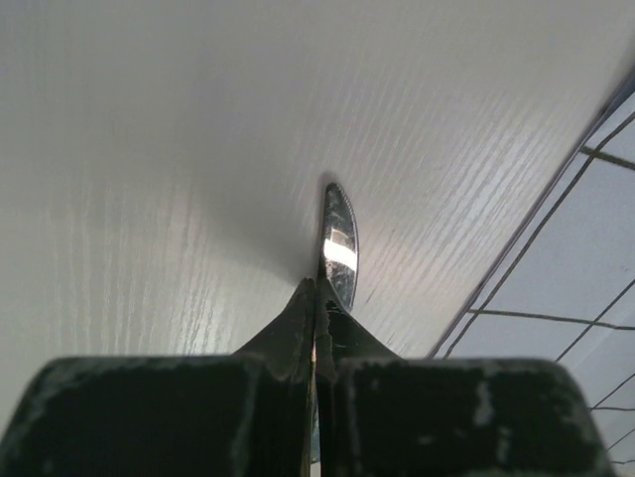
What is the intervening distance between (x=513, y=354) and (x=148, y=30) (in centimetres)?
22.5

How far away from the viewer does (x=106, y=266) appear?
0.422ft

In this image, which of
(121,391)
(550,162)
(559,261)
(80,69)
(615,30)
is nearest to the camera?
(121,391)

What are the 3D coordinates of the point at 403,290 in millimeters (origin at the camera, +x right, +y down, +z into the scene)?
(35, 22, 165)

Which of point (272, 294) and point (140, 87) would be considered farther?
point (272, 294)

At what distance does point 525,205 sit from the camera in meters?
0.151

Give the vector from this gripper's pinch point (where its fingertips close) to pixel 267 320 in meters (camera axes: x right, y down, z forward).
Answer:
(-0.020, 0.015, 0.010)

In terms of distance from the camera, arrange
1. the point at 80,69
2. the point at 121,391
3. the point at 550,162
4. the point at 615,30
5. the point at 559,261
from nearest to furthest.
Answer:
the point at 121,391 → the point at 80,69 → the point at 615,30 → the point at 550,162 → the point at 559,261

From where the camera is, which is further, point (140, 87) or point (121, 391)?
point (140, 87)

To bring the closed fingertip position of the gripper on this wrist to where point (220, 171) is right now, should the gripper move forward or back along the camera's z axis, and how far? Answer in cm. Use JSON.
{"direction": "back", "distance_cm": 3.2}

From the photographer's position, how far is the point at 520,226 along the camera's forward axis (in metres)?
0.157

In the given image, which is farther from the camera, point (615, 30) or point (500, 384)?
point (615, 30)

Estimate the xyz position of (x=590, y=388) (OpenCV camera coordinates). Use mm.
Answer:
(185, 101, 261)

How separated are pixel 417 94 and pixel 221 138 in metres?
0.060

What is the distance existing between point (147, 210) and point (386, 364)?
10.7 cm

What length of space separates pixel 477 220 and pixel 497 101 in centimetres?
4.6

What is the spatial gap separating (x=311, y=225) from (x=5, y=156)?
89mm

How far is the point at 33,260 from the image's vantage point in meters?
0.122

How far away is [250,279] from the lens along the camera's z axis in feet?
0.475

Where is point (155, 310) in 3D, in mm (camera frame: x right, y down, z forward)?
(-62, 27, 144)

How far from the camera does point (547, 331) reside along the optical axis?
20.8cm

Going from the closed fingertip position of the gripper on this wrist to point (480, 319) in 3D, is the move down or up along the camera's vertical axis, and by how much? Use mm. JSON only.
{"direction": "down", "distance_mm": 21}

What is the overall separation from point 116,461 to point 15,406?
17.9 cm

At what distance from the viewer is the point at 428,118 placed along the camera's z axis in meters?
0.121

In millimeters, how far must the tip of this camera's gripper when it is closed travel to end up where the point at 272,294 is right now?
17

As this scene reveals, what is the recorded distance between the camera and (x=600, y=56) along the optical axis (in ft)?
0.395

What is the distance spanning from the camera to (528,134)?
132mm
